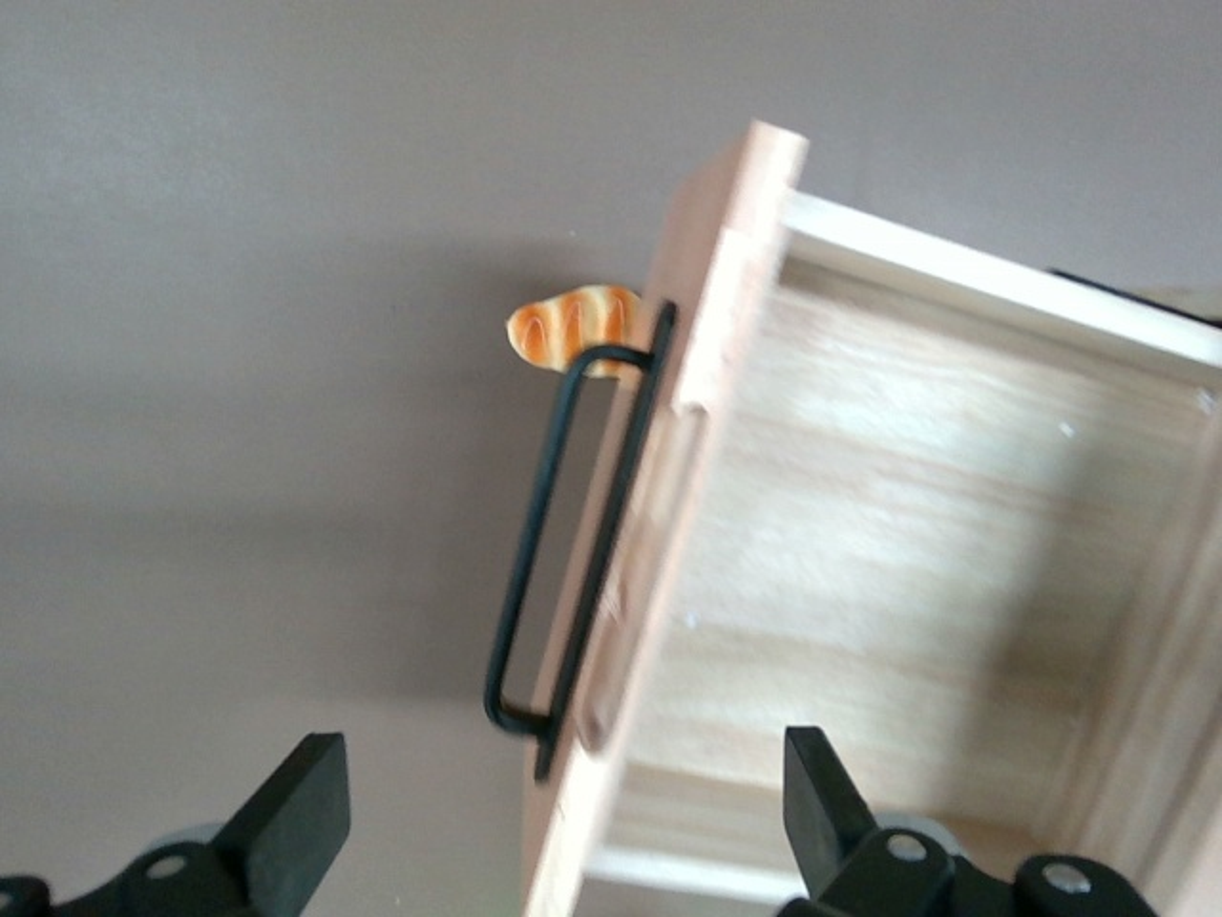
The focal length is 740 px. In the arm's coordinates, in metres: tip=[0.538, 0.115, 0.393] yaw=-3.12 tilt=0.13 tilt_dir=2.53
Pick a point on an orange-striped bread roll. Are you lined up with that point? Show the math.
Orange-striped bread roll: pixel (554, 329)
Spot straight below the gripper: (546, 512)
Gap right in the image ≈ 0.012 m
Gap up in the image ≈ 0.062 m
Image right, in the arm's axes = (cos(yaw), sin(yaw)) = (cos(-3.12), sin(-3.12)) = (-1.000, -0.022)
Image up, in the arm's axes = (-sin(yaw), cos(yaw)) = (0.022, -1.000)
Move = gap right × image right + gap up × image up = 0.012 × (-1.000, -0.022) + 0.062 × (0.022, -1.000) = (-0.011, -0.062) m
Target = tip + move = (0.538, 0.115) + (-0.011, -0.062) = (0.527, 0.053) m
Length of the move = √((-0.011)² + (-0.062)²) = 0.063 m
Lined up (within 0.02 m)? 0.063 ≥ 0.02, so no
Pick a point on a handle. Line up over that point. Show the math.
Handle: pixel (520, 721)
Spot straight below the gripper: (546, 512)
Gap right in the image ≈ -0.015 m
Gap up in the image ≈ -0.089 m
Image right, in the arm's axes = (cos(yaw), sin(yaw)) = (cos(-3.12), sin(-3.12)) = (-1.000, -0.022)
Image up, in the arm's axes = (-sin(yaw), cos(yaw)) = (0.022, -1.000)
Move = gap right × image right + gap up × image up = -0.015 × (-1.000, -0.022) + (-0.089) × (0.022, -1.000) = (0.013, 0.089) m
Target = tip + move = (0.538, 0.115) + (0.013, 0.089) = (0.551, 0.204) m
Length of the move = √(0.013² + 0.089²) = 0.090 m
Lined up already (within 0.02 m)? 0.090 ≥ 0.02, so no
